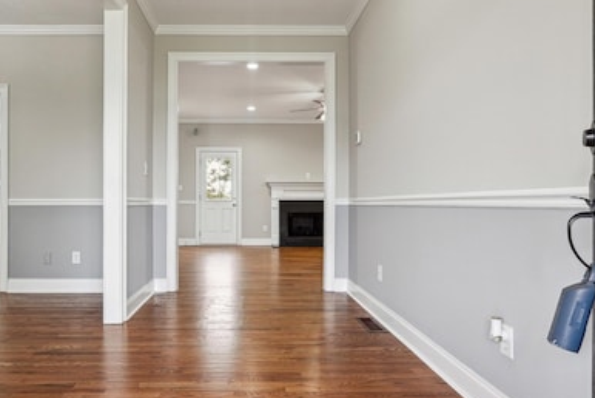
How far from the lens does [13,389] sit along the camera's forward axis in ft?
6.43

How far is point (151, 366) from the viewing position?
2.29 metres

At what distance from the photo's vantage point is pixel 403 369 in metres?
2.36

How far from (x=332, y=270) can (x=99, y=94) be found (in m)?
2.70

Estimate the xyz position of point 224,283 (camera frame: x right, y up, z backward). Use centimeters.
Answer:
(-77, -87, -483)

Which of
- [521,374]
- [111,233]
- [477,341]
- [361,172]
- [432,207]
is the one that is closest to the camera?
[521,374]

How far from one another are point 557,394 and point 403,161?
162cm

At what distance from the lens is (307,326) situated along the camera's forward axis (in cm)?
315

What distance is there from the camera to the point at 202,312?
11.4 ft

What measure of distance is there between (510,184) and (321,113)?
256 inches

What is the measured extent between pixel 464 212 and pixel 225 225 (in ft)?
24.8

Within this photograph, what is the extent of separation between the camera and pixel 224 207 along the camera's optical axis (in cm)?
929

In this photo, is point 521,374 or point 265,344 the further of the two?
point 265,344

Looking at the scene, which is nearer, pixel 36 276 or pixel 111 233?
pixel 111 233

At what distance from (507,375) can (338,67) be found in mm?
3298

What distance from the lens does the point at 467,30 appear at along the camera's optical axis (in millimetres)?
2067

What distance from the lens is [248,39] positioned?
14.3ft

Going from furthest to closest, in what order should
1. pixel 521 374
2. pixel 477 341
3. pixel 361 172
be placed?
1. pixel 361 172
2. pixel 477 341
3. pixel 521 374

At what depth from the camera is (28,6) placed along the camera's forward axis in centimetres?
372

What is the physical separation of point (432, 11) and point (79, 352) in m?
2.59

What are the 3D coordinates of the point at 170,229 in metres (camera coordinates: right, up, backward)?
(-1.20, -0.28, -4.33)

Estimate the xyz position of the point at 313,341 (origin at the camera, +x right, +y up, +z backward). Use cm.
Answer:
(9, -85, -280)

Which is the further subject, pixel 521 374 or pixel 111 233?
pixel 111 233
